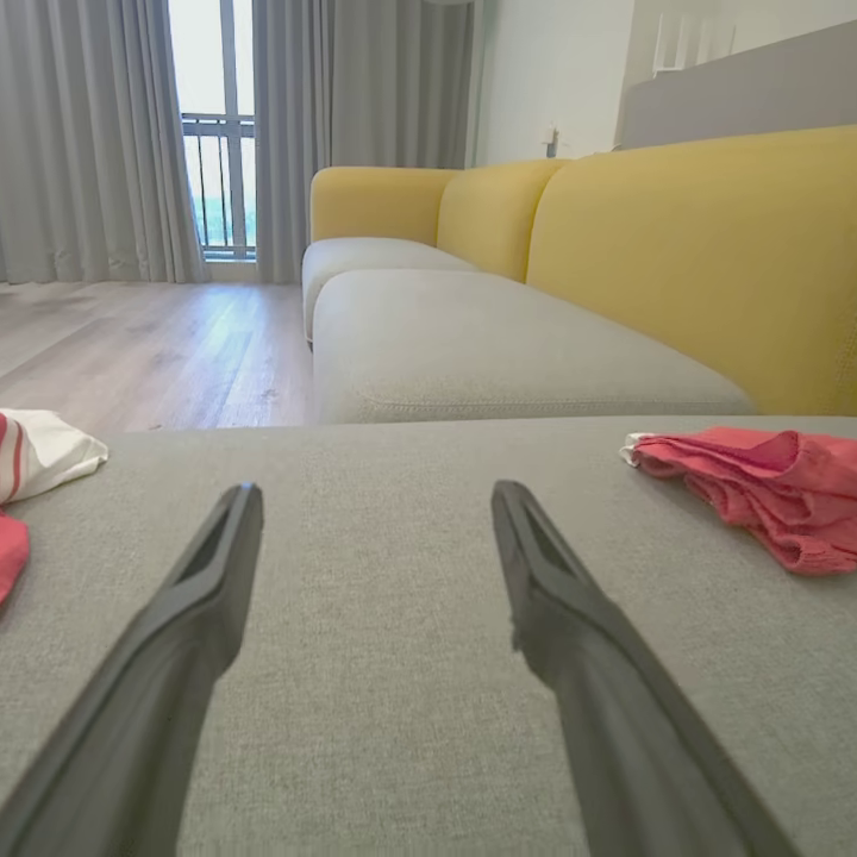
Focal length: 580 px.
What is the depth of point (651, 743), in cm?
6.0
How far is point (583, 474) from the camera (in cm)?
39.5
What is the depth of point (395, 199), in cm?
274.0
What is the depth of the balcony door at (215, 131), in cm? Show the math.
Real size ≈ 43.6 cm
Edges: (183, 132), (255, 130)
Size in pixels = sqrt((255 - 183)^2 + (132 - 130)^2) = 72 px
Distance from the camera = focal length * real size / size in pixels = 580 * 43.6 / 72 = 351.2 cm
